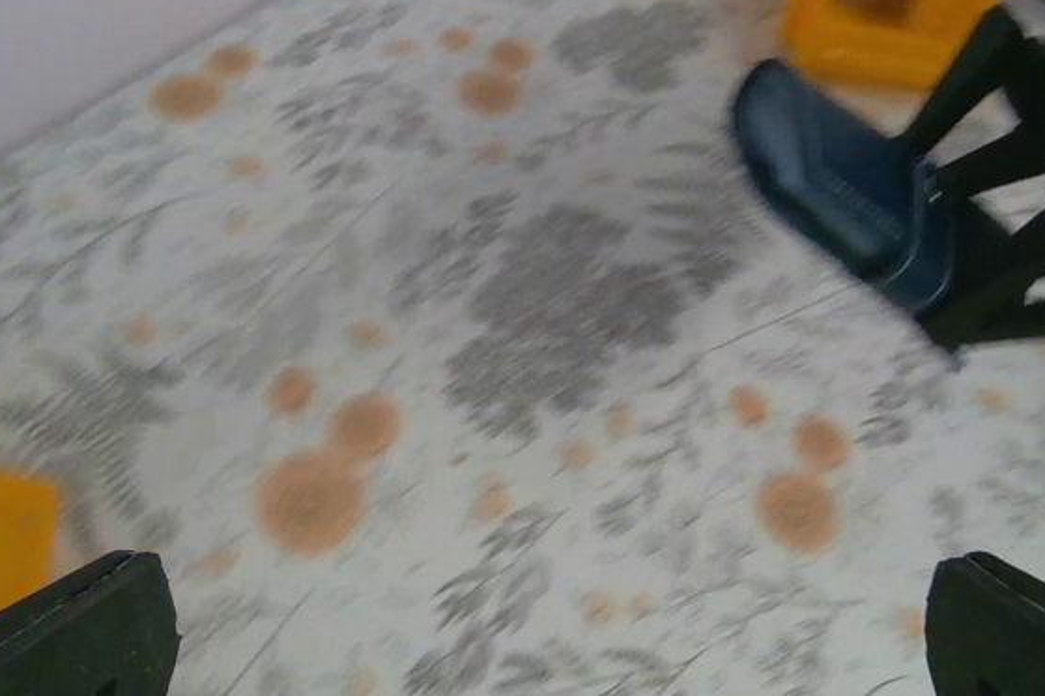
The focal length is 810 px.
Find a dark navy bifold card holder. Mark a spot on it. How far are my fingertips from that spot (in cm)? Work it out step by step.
Where the fingertips would meet: pixel (551, 597), depth ≈ 9.5 cm
Dark navy bifold card holder: pixel (844, 184), depth ≈ 23.7 cm
Forward = object depth - fingertip depth = 23.7 - 9.5 = 14.2 cm
Right of the fingertips ≈ 8.9 cm
Down from the fingertips ≈ -7.0 cm
Total distance = sqrt(forward^2 + right^2 + down^2) = sqrt(14.2^2 + 8.9^2 + (-7.0)^2) = 18.2 cm
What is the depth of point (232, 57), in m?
0.498
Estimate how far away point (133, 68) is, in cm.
47.8
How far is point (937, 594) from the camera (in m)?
0.092
